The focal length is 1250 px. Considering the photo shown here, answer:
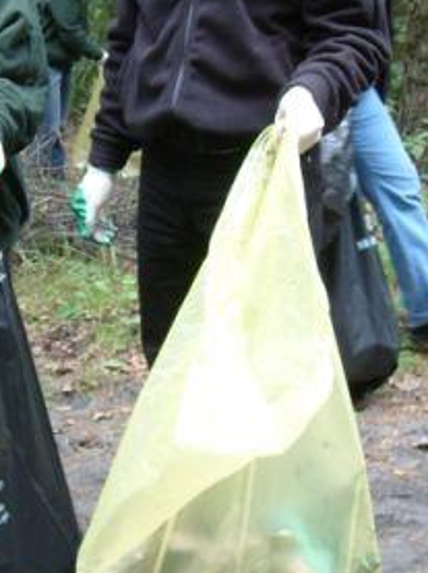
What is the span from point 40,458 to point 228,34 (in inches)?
38.7

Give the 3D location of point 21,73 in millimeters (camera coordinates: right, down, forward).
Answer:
(-425, -471, 2711)

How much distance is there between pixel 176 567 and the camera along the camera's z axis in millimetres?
2093

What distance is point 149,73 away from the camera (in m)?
2.57

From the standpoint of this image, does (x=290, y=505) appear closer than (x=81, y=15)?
Yes

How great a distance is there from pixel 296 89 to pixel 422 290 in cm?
255

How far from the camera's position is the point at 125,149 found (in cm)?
281

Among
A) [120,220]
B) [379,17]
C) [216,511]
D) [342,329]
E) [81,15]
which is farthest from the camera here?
[81,15]

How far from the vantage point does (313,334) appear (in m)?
2.19

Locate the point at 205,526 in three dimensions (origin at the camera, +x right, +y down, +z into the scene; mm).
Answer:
(-15, 389, 2068)

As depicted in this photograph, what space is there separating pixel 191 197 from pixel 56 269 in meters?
3.71

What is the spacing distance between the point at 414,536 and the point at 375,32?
1.37 m

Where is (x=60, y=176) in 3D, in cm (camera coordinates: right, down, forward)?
(-88, -63, 714)

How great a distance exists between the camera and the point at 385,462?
12.5 feet

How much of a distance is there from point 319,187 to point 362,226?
1.43 m

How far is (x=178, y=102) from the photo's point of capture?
97.9 inches

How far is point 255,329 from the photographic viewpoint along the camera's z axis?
218cm

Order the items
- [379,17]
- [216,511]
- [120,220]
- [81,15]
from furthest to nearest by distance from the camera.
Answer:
[81,15] > [120,220] > [379,17] > [216,511]

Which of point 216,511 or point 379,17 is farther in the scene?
point 379,17

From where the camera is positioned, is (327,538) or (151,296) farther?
(151,296)

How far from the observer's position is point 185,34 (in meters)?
2.48

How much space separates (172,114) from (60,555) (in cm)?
97

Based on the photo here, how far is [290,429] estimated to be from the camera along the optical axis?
2.09 metres
